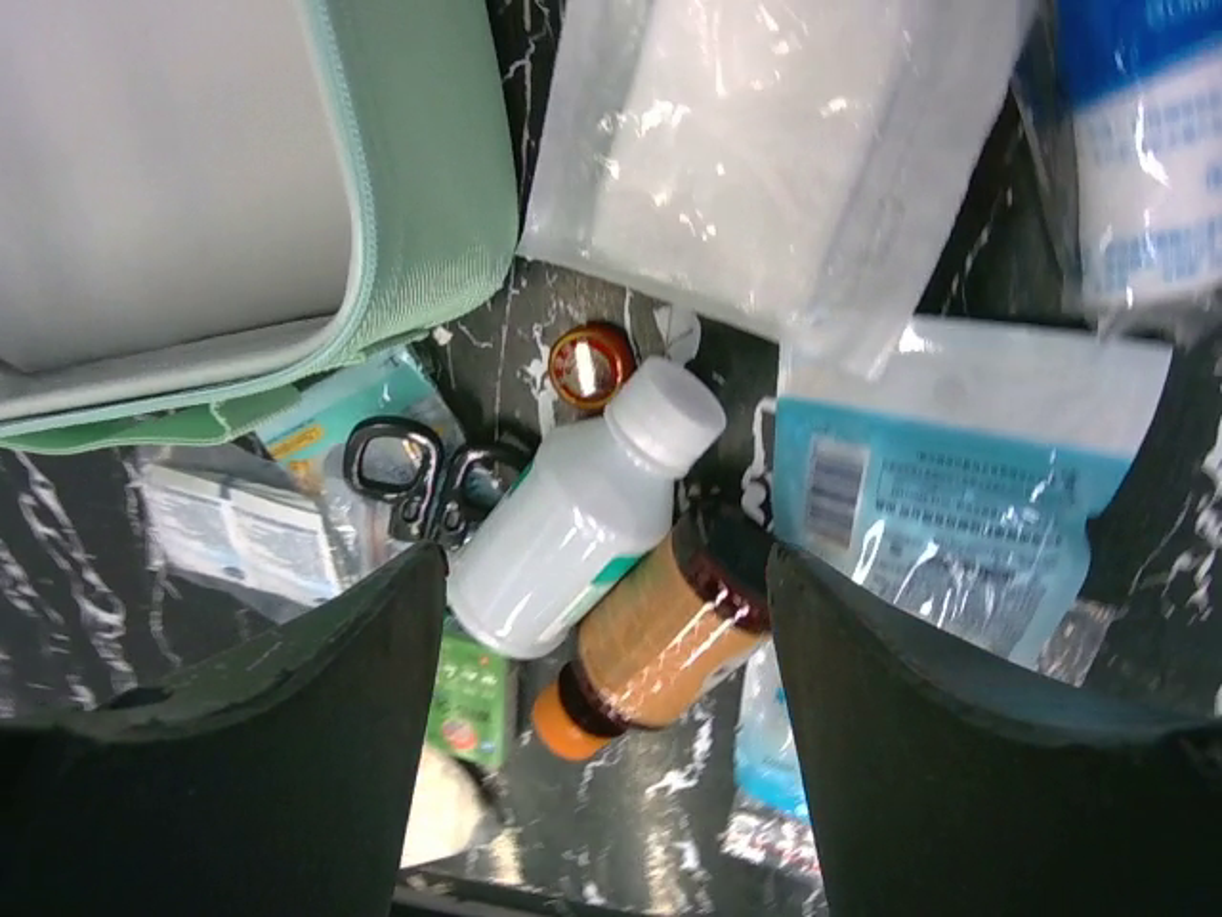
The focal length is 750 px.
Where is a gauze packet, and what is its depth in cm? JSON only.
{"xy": [764, 151], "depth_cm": 18.8}
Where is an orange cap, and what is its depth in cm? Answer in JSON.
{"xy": [566, 726], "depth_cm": 24.7}
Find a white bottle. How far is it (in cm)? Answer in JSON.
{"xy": [564, 518], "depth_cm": 21.5}
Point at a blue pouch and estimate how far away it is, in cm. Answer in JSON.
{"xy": [955, 476], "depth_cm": 19.7}
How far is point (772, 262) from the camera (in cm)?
19.7
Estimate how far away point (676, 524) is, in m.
0.223
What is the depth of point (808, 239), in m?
0.193
